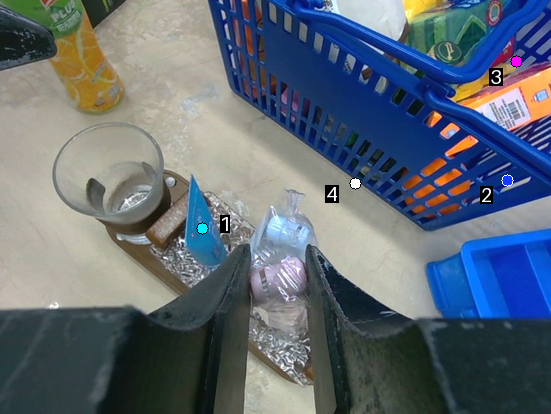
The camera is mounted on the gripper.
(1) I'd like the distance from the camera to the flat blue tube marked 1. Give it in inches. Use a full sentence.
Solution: From the look of it, the flat blue tube marked 1 is 8.9 inches from the camera.
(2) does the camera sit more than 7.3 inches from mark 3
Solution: Yes
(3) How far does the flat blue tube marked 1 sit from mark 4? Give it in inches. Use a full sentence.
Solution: A straight line from mark 4 to the flat blue tube marked 1 would be 10.2 inches long.
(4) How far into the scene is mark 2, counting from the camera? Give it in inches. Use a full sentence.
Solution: The estimated depth of mark 2 from the camera is 10.3 inches.
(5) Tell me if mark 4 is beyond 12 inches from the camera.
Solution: Yes
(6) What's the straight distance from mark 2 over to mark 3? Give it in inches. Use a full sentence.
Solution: Mark 2 and mark 3 sit about 10.3 inches from each other.
